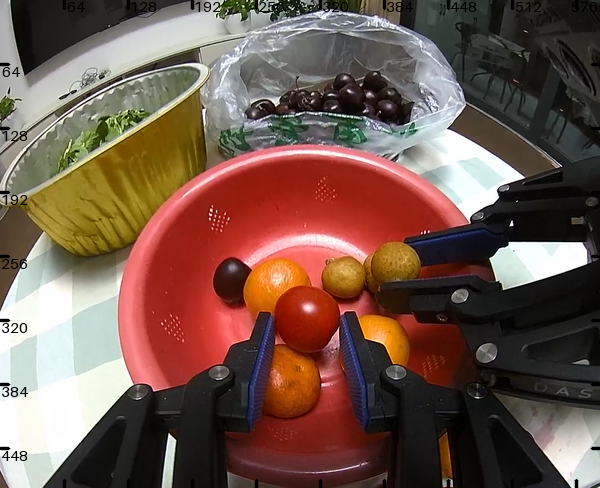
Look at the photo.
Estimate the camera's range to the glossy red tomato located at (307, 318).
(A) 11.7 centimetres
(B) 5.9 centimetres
(A) 11.7 centimetres

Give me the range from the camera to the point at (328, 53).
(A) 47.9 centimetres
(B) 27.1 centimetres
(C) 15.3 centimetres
(B) 27.1 centimetres

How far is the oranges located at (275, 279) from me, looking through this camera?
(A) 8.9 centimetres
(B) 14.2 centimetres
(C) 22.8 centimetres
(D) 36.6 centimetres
(B) 14.2 centimetres

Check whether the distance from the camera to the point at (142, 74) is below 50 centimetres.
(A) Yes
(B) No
(A) Yes

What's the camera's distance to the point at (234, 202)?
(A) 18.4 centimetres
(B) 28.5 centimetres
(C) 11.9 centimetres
(A) 18.4 centimetres

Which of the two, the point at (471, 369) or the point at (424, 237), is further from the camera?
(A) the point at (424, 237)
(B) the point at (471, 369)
(A) the point at (424, 237)

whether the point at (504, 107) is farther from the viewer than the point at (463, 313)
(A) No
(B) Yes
(B) Yes

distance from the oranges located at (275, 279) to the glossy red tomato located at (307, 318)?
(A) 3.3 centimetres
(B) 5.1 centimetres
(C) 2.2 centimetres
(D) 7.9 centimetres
(A) 3.3 centimetres

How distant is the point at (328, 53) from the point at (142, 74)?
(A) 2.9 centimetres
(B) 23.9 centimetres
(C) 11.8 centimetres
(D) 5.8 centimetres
(B) 23.9 centimetres

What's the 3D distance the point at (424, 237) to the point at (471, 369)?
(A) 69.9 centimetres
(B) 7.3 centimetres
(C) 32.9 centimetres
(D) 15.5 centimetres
(B) 7.3 centimetres

